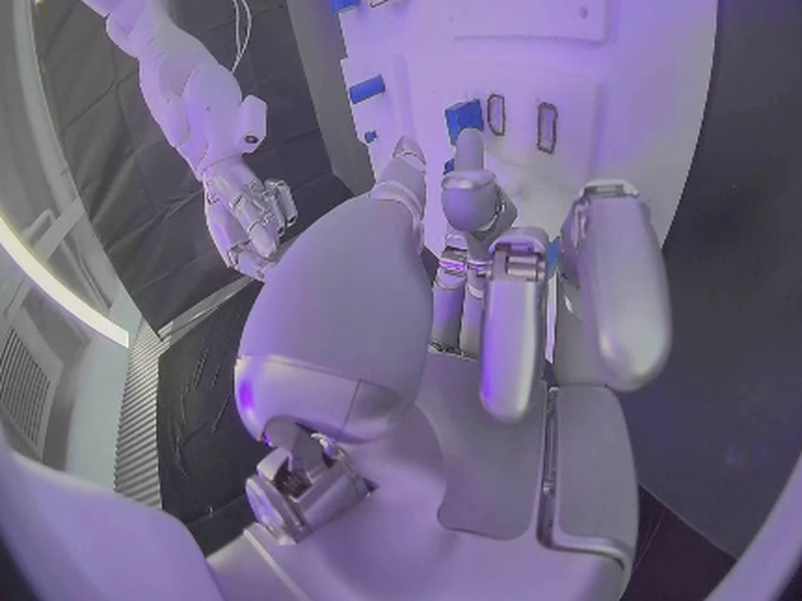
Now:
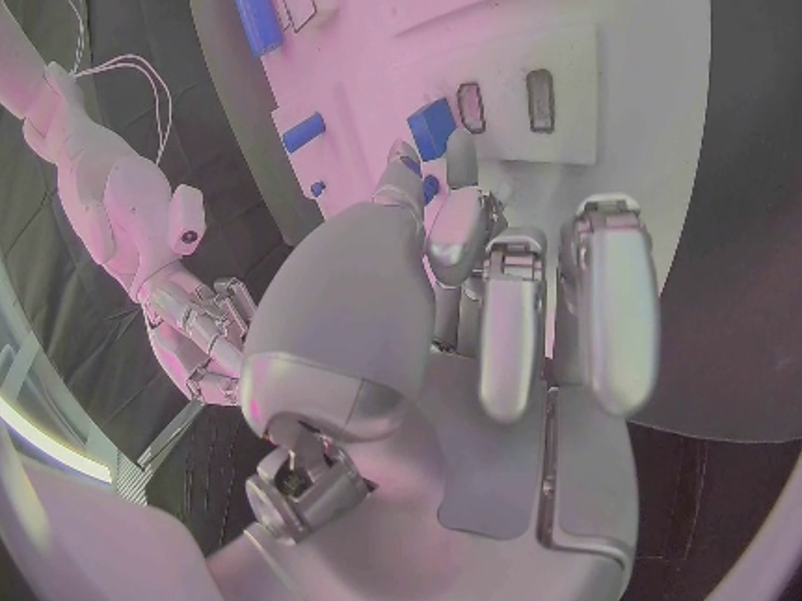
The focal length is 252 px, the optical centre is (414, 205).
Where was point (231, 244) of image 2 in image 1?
[283, 161]
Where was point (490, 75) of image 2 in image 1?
[513, 95]
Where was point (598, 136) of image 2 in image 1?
[589, 170]
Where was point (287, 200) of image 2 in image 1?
[341, 137]
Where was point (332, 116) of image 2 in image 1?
[391, 81]
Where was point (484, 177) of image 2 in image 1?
[499, 171]
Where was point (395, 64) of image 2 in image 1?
[447, 59]
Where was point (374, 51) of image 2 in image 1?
[433, 43]
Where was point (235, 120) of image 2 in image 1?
[306, 53]
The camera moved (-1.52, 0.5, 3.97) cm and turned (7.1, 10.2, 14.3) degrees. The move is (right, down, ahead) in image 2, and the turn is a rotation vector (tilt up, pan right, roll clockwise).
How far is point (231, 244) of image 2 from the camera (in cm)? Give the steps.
Match in image 1: (283, 161)
Lens distortion: too large to triangulate
Depth ~ 81.0 cm
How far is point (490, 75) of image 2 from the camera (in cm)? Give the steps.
Match in image 1: (513, 95)
Lens distortion: too large to triangulate
Depth ~ 11.0 cm
